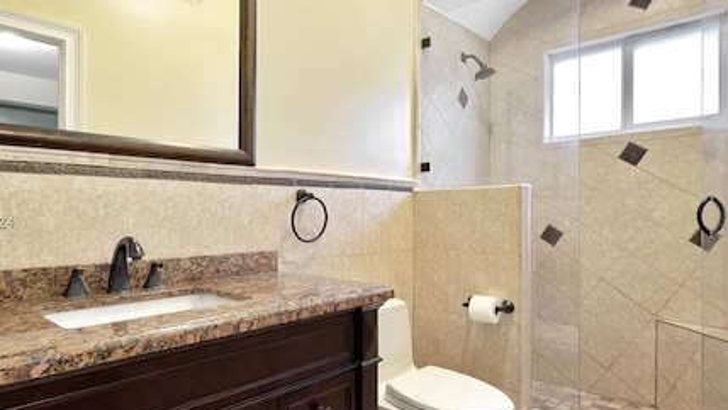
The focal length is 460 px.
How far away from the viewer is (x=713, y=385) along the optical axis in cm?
219

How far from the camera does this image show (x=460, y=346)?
2327mm

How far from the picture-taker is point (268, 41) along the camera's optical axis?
1.82 m

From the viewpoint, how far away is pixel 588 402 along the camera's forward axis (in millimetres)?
2537

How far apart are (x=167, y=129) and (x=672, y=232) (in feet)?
8.52

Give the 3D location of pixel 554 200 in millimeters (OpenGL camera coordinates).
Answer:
(941, 17, -2349)

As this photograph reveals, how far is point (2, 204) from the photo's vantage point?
1.14m

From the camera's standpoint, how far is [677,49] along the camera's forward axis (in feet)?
8.83

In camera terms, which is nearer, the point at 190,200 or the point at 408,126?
the point at 190,200

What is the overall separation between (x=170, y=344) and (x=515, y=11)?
96.4 inches

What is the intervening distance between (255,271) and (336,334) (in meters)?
0.56

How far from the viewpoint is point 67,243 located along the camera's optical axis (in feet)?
4.08

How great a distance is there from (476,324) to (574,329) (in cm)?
49

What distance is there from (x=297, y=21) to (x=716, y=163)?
2103mm

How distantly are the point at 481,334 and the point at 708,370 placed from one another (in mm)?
1077

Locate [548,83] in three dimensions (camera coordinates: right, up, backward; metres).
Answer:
(0.95, 0.62, -2.46)

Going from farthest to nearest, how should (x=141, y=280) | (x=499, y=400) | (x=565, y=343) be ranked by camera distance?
(x=565, y=343)
(x=499, y=400)
(x=141, y=280)

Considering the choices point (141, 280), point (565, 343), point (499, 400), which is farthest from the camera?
point (565, 343)

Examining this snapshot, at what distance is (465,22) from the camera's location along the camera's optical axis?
2.72 metres

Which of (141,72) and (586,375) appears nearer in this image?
(141,72)

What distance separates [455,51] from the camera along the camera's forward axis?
2.71m

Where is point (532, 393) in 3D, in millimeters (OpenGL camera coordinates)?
(798, -910, -2208)
